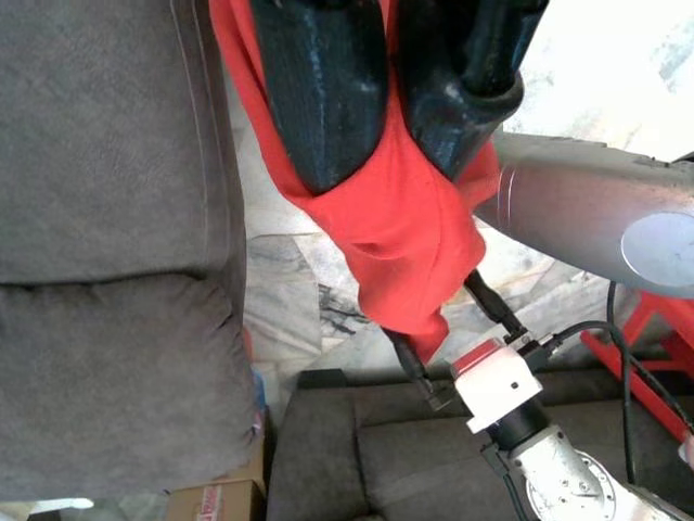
Which is nearer in depth, point (81, 153) or point (442, 240)?
A: point (442, 240)
B: point (81, 153)
Answer:
A
How far is point (141, 372) from where the picture was taken?
A: 45.2cm
B: 177.1cm
C: 350.8cm
D: 89.4cm
Answer:
A
what is distance of point (86, 279) to the camera
A: 48.6cm
B: 152.2cm
C: 86.0cm
Answer:
A
For point (267, 234) and point (188, 249), how much farther from the camera is the first?
A: 32.8cm
B: 49.4cm
Answer:
B
Tell me how far into the scene point (351, 330) sits, measured from the camera.
A: 55.9cm
B: 120.9cm
C: 261.1cm
Answer:
B
